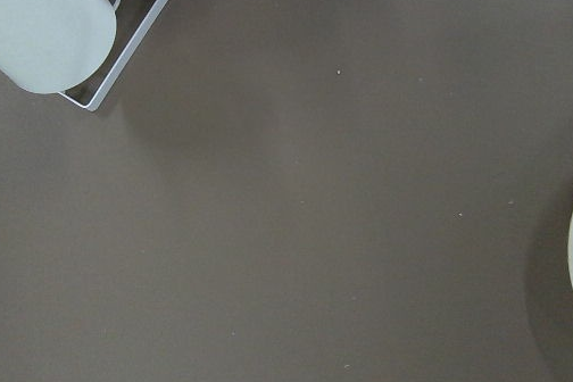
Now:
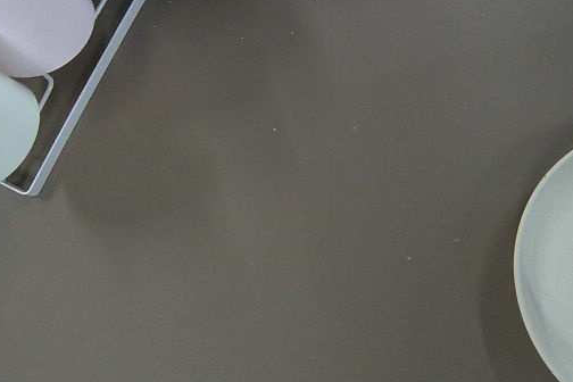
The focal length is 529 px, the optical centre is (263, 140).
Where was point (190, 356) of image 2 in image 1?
[232, 284]
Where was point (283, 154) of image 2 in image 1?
[344, 97]
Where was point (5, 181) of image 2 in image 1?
[64, 92]
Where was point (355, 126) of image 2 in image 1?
[420, 77]
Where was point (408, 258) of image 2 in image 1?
[459, 214]
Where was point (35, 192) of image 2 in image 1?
[94, 108]
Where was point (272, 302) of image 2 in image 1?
[318, 242]
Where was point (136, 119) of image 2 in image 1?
[200, 47]
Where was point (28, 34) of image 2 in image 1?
out of view
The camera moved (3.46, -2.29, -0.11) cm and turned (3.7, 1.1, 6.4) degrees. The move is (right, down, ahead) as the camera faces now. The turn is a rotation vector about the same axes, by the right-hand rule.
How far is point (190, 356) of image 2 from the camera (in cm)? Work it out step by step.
Match in image 1: (232, 284)
Lens distortion: small
Corrected for the turn = (232, 284) rotated by (-3.7, -1.1, -6.4) degrees = (240, 325)
Shift in x = 240 − 190 = 50 px
Pixels from centre = 240 − 263 = -23 px
Depth = (focal length × move right − pixels from centre × move ahead) / shift = (529 × 3.46 − (-23) × (-0.11)) / 50 = (1830.34 − 2.53) / 50 = 1827.81 / 50 = 36.6 cm
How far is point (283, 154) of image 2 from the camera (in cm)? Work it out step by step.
Match in image 1: (344, 97)
Lens distortion: small
Corrected for the turn = (344, 97) rotated by (-3.7, -1.1, -6.4) degrees = (330, 123)
Shift in x = 330 − 283 = 47 px
Pixels from centre = 330 − 263 = 67 px
Depth = (focal length × move right − pixels from centre × move ahead) / shift = (529 × 3.46 − 67 × (-0.11)) / 47 = (1830.34 − (-7.37)) / 47 = 1837.71 / 47 = 39.1 cm
